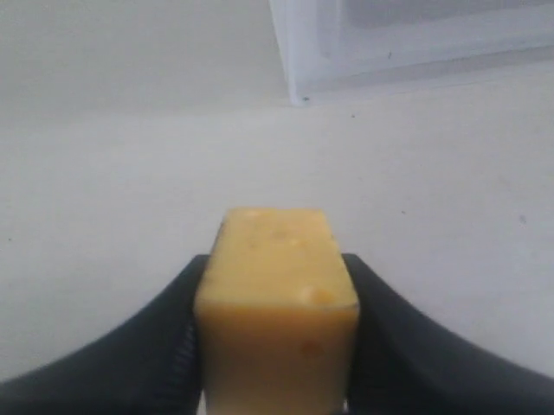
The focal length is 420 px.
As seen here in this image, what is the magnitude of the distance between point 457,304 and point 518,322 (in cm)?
2.1

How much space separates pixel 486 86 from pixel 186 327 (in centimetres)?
21.4

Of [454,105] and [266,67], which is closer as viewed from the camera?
[454,105]

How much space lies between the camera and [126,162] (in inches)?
8.74

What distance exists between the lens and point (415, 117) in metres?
0.22

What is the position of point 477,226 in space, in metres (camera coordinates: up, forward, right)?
(-0.016, 0.182, 0.086)

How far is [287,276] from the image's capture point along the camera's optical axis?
91mm

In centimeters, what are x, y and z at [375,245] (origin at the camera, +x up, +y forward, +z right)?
(-2.4, 18.1, 4.2)

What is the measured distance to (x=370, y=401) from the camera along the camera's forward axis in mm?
79

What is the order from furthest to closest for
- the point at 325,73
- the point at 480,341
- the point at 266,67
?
the point at 266,67, the point at 325,73, the point at 480,341

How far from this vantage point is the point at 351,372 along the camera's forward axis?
0.305 ft

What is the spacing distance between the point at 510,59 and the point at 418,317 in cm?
21.2

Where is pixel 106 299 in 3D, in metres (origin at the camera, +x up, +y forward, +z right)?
(-0.046, 0.178, -0.070)

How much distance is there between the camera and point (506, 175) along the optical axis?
19.6cm

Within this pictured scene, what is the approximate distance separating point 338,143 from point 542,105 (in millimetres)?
105

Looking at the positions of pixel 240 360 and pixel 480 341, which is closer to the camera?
pixel 240 360

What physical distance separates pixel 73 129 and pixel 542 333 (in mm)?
242

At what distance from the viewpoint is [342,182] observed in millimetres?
202

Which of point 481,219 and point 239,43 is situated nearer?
point 481,219

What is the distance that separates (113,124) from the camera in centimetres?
24.0

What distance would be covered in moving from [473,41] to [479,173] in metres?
0.08

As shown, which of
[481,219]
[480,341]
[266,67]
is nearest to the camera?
[480,341]

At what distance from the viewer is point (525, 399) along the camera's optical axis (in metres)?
0.05
